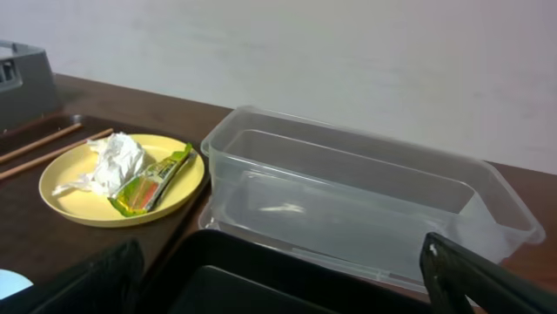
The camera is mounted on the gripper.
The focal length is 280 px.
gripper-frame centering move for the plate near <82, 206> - 22.0 cm left, 11.2 cm down.
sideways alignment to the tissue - 19.5 cm left.
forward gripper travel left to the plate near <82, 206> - 19.0 cm.
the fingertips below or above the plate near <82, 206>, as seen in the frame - Below.
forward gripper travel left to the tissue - 24.2 cm.
